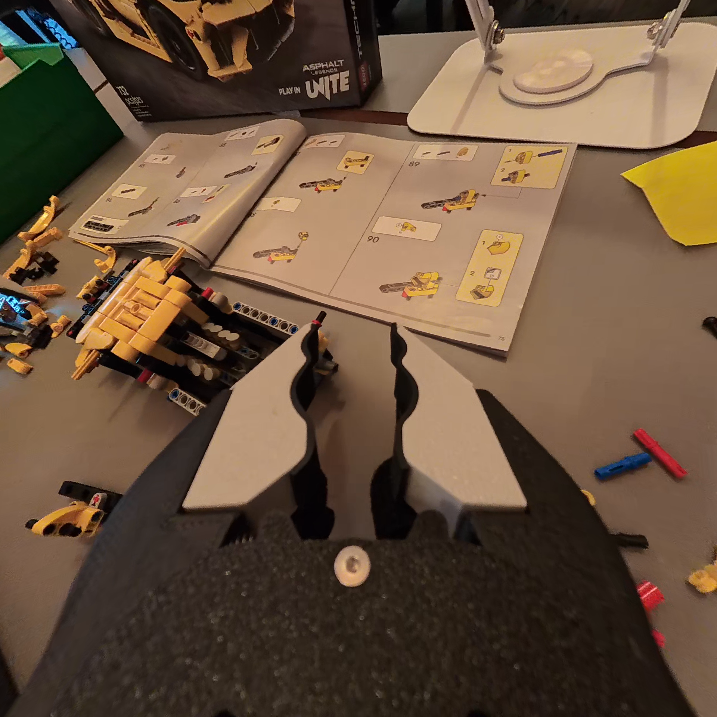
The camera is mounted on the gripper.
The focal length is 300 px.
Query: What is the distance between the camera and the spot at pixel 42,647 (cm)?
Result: Seen from the camera, the spot at pixel 42,647 lies at a depth of 17.3 cm.
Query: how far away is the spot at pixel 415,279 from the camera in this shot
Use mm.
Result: The camera is separated from the spot at pixel 415,279 by 219 mm.
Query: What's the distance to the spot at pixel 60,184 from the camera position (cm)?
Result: The spot at pixel 60,184 appears at a camera distance of 43.1 cm.
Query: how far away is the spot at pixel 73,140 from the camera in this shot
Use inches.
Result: The z-distance from the camera to the spot at pixel 73,140 is 16.6 in.
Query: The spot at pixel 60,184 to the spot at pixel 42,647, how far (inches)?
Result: The straight-line distance between the spot at pixel 60,184 and the spot at pixel 42,647 is 21.5 in.
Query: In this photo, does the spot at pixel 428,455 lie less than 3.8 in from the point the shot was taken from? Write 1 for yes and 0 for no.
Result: 1
